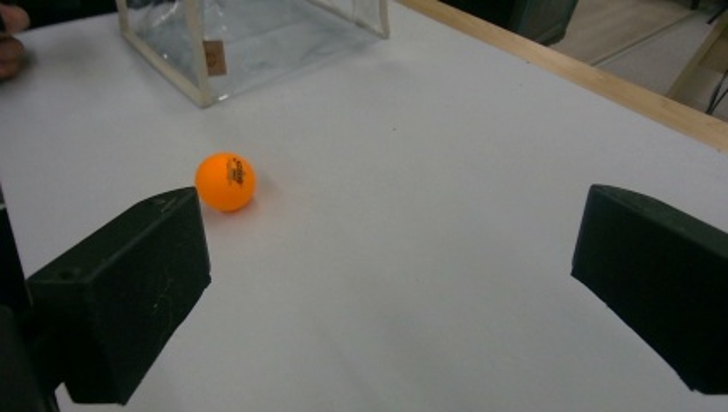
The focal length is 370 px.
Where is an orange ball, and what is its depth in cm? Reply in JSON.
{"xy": [225, 181], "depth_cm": 24.4}
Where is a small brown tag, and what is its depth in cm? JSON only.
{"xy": [213, 57], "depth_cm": 33.5}
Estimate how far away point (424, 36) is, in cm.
46.8
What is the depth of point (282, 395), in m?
0.188
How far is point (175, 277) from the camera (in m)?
0.074
